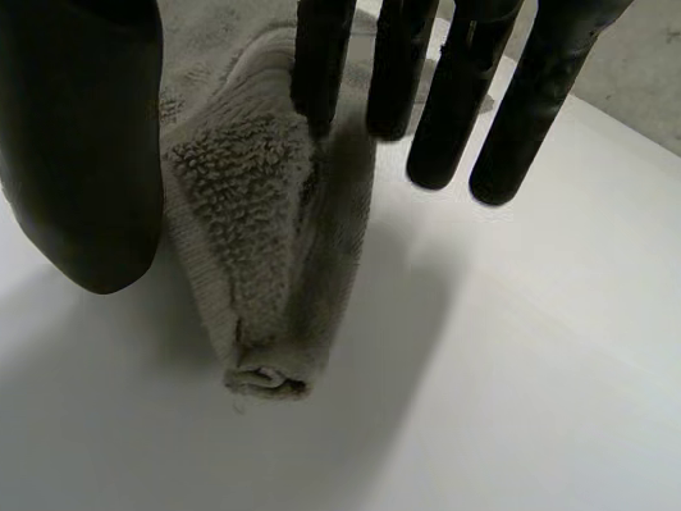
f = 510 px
Which of the two, pixel (437,205) or pixel (18,254), is further from the camera?
=> pixel (437,205)
What's the distance from my viewpoint to pixel (649,249) (meters)? A rough figure will do.
=> about 0.30 m
Measure how far pixel (86,416) and pixel (316,492) are from each other. Answer in meters. A rough figure will do.
=> about 0.05 m
Tell me which of pixel (434,480) and pixel (659,293) sits nearer to the lens.
=> pixel (434,480)
Give the depth of pixel (86,416) relative to the camera. Answer in meters. A rough figure will do.
=> about 0.10 m
i need the depth for pixel (316,492)
Answer in meters. A rough figure will do.
=> about 0.11 m
